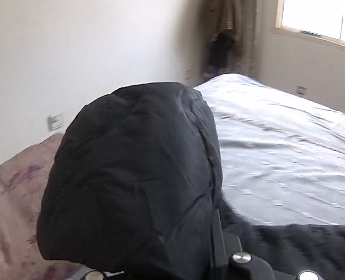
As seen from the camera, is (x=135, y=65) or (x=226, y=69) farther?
(x=226, y=69)

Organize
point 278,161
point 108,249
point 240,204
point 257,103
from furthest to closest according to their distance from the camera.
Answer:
1. point 257,103
2. point 278,161
3. point 240,204
4. point 108,249

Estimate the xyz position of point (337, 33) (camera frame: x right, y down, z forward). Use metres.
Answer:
(1.575, -1.136, 1.514)

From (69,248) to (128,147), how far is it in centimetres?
4.7

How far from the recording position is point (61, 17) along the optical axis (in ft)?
3.047

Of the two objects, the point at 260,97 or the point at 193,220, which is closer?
the point at 193,220

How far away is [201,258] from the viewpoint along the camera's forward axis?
0.070 metres

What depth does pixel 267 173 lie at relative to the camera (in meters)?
0.491

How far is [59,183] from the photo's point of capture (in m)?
0.081

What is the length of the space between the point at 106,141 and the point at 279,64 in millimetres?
2269

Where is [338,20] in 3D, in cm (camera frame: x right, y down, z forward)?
(157.2, -127.5, 144.7)

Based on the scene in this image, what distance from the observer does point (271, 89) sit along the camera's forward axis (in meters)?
1.189

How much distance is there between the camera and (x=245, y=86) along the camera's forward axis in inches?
45.68

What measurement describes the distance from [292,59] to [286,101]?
3.821 feet

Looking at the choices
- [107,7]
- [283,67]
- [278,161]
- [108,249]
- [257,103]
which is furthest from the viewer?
[283,67]

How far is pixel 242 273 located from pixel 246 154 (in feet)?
1.750

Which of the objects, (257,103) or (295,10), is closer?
(257,103)

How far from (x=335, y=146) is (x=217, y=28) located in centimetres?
150.3

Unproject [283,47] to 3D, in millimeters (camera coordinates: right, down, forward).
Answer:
(1060, -953, 1829)

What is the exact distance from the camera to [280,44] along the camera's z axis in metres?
1.833

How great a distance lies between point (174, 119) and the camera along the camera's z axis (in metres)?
0.093

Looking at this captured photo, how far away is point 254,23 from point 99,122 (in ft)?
7.070

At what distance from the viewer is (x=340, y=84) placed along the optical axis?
1610 mm
